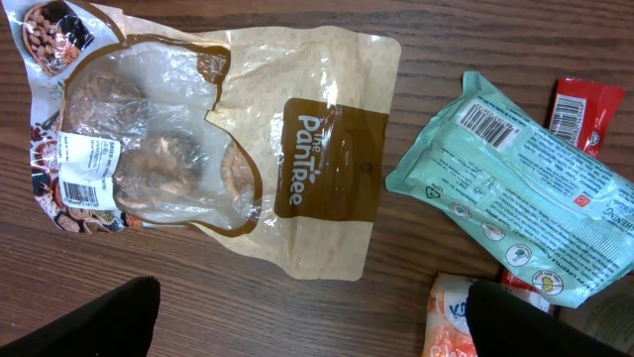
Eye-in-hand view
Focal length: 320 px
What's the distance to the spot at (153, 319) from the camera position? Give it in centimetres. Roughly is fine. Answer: 9 cm.
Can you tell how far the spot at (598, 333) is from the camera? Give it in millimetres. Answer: 171 mm.
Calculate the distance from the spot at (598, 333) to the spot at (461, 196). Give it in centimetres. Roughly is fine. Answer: 10 cm.
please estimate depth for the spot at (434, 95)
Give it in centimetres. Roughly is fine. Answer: 19 cm.
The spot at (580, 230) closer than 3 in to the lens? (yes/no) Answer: No.
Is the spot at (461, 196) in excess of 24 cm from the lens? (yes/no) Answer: No.
